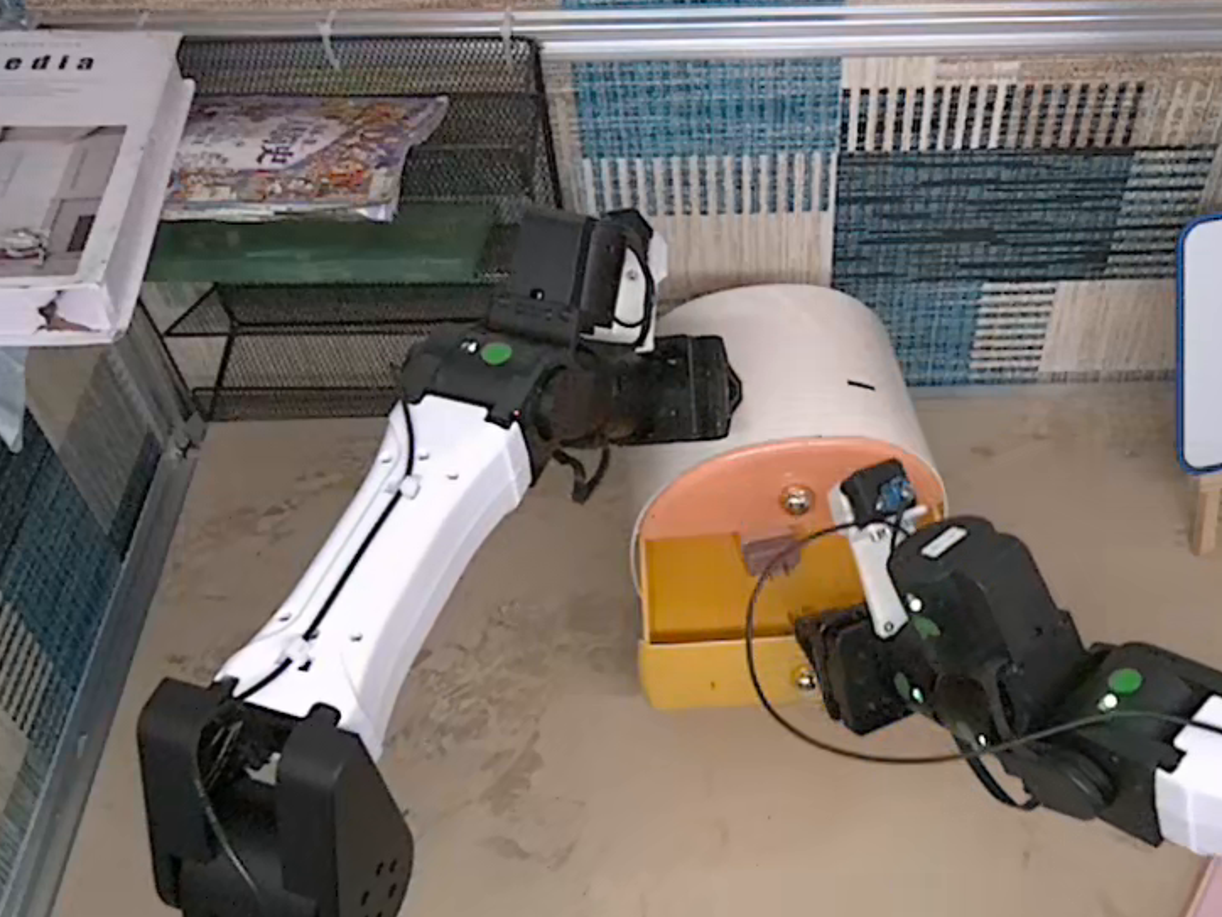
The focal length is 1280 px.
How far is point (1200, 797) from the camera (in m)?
0.547
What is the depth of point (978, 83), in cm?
102.6
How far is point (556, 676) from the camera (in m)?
1.044
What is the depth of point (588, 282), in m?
0.703
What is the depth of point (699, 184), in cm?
109.7
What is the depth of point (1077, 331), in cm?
122.8
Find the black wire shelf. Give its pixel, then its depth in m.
(260, 318), 1.179 m
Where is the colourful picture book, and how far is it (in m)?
(308, 157), 0.856 m
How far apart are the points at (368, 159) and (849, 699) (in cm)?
47.8
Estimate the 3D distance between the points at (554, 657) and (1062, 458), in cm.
50.3
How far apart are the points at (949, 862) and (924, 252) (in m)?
0.539
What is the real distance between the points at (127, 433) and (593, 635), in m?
0.501
